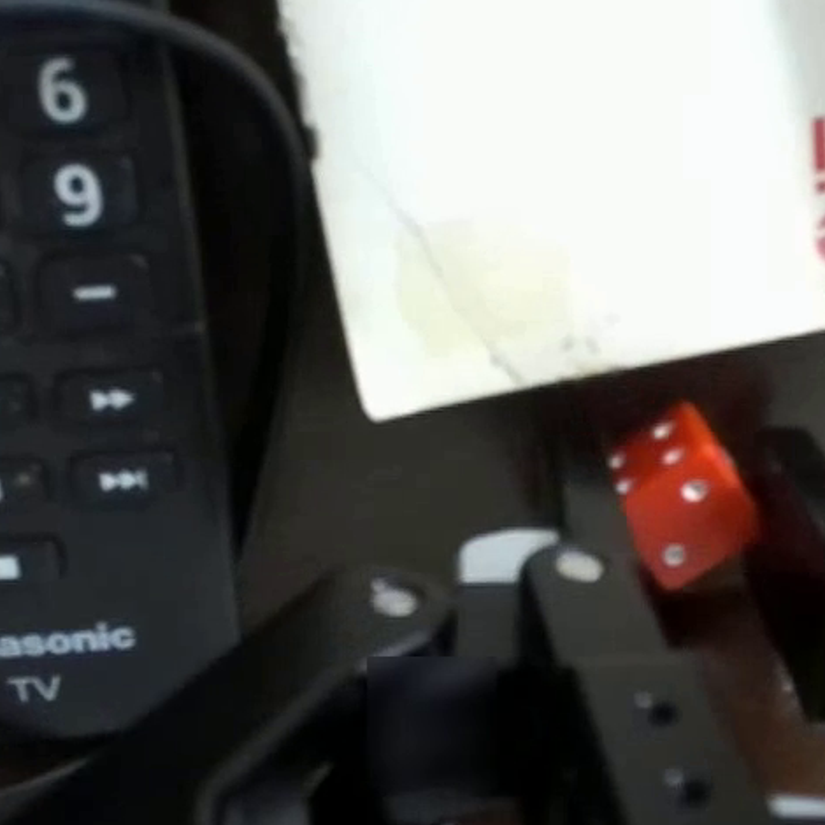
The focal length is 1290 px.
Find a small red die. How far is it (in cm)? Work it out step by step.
Location: (690, 508)
Endpoints: (640, 432), (718, 564)
Apparent size = √((718 − 640)² + (564 − 432)²) = 153 px
True size ≈ 1.9 cm
Distance = focal length × true size / apparent size = 1290 × 1.9 / 153 = 16.0 cm
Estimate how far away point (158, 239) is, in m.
0.136
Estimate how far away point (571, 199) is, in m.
0.157
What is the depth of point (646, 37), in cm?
15.1
